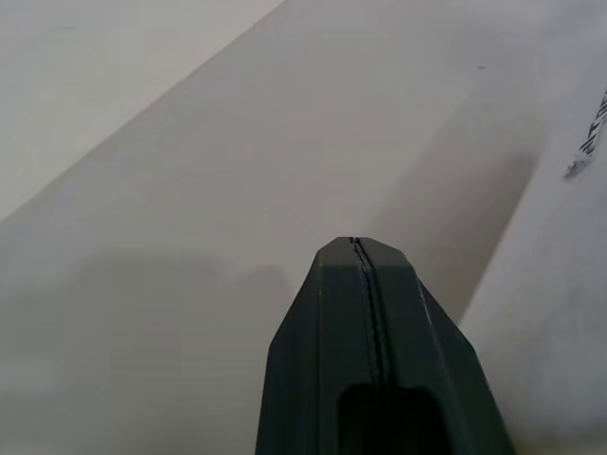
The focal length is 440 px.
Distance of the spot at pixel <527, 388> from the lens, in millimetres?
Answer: 71 mm.
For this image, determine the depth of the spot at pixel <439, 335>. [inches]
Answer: 2.6 in.
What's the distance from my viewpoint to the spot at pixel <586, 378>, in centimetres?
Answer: 6.3 cm.
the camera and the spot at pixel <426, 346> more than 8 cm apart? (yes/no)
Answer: No.
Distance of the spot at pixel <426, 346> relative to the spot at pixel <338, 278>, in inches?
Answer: 0.7 in.
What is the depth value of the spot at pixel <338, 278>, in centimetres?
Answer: 7.3 cm.
